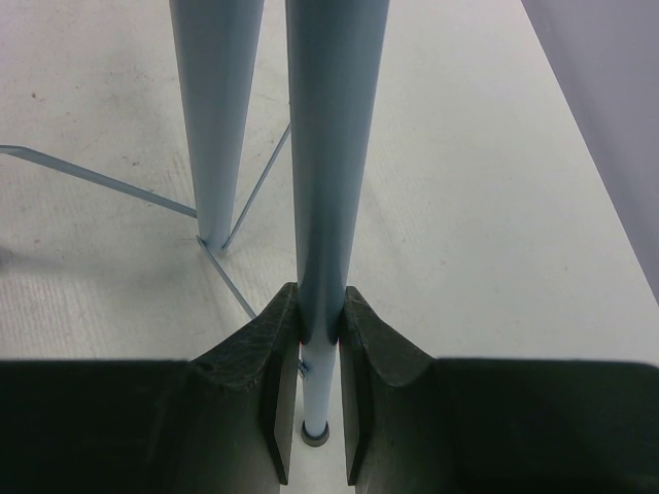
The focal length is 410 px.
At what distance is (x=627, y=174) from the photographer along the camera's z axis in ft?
1.351

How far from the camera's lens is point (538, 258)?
1.214 ft

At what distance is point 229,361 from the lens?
0.078m

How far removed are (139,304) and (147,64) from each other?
0.614 ft

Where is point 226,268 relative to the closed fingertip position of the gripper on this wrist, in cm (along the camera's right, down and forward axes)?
(-7.1, -0.2, 14.7)

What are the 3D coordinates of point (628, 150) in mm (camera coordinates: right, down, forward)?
(304, -96, 404)

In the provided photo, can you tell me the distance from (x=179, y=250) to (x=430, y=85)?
0.273 meters

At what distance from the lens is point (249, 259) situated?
30.2cm

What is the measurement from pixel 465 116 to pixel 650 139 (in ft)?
0.582

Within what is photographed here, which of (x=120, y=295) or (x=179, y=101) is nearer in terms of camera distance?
(x=120, y=295)

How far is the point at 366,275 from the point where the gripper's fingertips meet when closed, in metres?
0.177

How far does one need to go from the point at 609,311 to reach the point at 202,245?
0.372 m

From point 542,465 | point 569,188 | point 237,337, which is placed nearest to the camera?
point 542,465

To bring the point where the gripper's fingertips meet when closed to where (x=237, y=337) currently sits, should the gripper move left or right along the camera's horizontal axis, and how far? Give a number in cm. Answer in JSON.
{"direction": "left", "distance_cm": 1.8}

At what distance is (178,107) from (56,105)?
3.32 inches

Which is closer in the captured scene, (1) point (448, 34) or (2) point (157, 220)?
(2) point (157, 220)

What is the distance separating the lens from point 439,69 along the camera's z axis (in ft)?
1.280

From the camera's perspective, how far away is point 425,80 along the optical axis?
38.3cm

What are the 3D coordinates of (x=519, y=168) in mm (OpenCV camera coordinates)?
(185, -75, 388)

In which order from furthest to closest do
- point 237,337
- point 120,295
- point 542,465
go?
point 120,295
point 237,337
point 542,465

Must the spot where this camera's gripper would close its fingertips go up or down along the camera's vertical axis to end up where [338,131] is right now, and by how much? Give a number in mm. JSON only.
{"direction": "up", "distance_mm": 36}

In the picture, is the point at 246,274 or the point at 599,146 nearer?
the point at 246,274

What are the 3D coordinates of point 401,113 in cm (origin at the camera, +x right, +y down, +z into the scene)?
(6.7, -12.0, 36.7)

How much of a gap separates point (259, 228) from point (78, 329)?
13.9 cm

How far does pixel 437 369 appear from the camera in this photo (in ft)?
0.111

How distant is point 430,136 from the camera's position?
370 mm

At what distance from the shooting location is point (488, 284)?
35.1 cm
